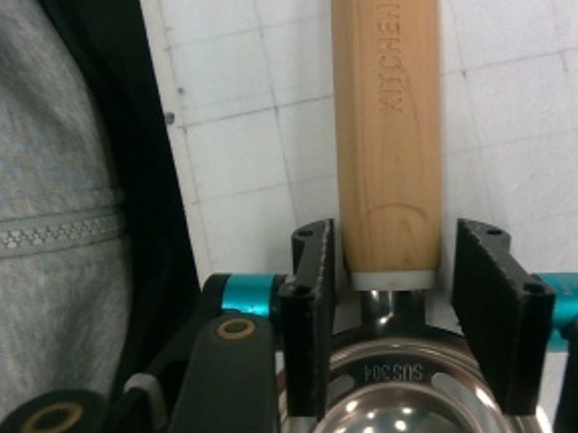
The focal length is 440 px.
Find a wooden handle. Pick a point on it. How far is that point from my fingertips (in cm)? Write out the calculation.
Where the fingertips would meet: pixel (385, 265), depth ≈ 11.2 cm
Wooden handle: pixel (388, 121), depth ≈ 8.8 cm
Ahead = object depth - fingertip depth = 8.8 - 11.2 = -2.4 cm
Right of the fingertips ≈ -0.1 cm
Down from the fingertips ≈ -3.0 cm
Total distance = sqrt(ahead^2 + right^2 + down^2) = sqrt((-2.4)^2 + (-0.1)^2 + (-3.0)^2) = 3.8 cm
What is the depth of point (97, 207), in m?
0.158
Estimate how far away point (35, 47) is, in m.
0.157
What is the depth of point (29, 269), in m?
0.145
